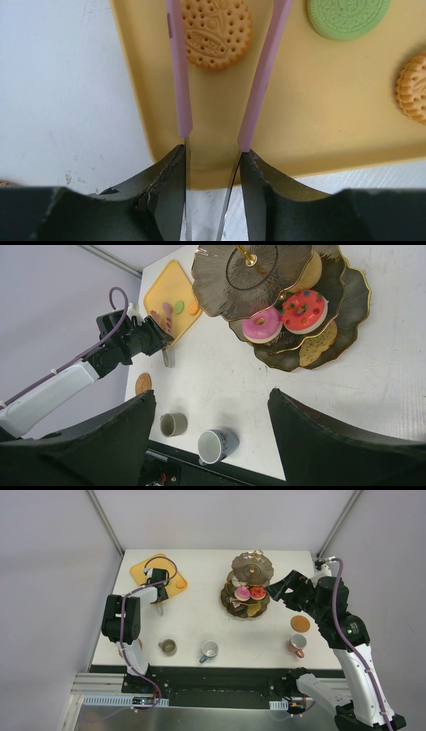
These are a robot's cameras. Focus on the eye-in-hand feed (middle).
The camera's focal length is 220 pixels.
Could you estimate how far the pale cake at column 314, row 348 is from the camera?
Approx. 404 mm
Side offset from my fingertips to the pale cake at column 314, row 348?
Right 191 mm
